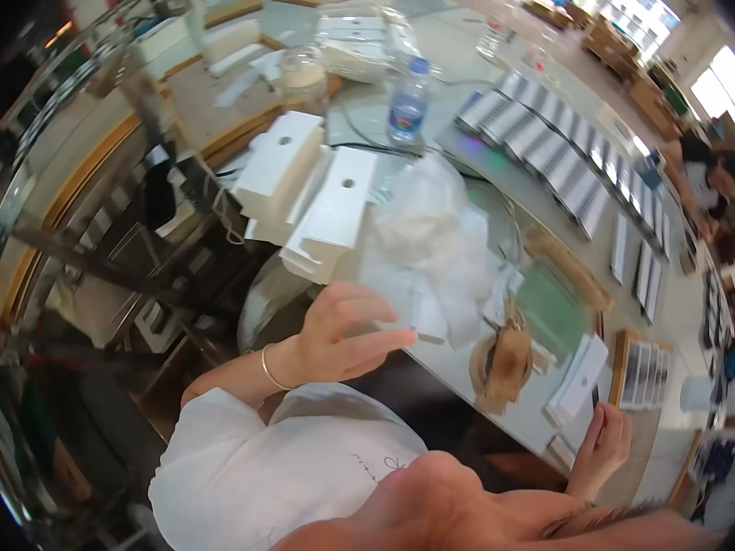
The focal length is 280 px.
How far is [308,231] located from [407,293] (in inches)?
6.53

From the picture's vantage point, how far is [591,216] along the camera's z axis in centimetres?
32.7

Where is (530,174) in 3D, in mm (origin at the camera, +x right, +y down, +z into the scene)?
(249, -157, 362)

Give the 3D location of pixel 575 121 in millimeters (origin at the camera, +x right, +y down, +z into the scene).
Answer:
(421, -318, 396)

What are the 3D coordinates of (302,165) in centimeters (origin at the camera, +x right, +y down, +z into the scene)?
(-9.2, -15.3, 36.9)

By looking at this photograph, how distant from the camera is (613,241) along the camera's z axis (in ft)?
1.08

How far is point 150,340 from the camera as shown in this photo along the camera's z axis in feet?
2.32

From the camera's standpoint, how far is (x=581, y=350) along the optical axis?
37.7 centimetres

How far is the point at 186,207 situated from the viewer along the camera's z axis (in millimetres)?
484

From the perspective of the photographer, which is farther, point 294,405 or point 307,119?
point 294,405

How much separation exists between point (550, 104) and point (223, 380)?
752 millimetres

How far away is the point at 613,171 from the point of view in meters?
0.37

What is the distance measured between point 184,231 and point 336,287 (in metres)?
0.51

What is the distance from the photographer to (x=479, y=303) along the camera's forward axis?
0.39m

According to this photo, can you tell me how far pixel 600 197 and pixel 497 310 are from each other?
275 mm

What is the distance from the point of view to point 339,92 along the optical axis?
499 millimetres

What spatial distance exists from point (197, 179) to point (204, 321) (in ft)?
2.08

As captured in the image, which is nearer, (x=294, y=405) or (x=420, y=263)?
(x=420, y=263)

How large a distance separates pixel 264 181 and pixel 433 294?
272 mm

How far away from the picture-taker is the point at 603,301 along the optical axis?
0.36m
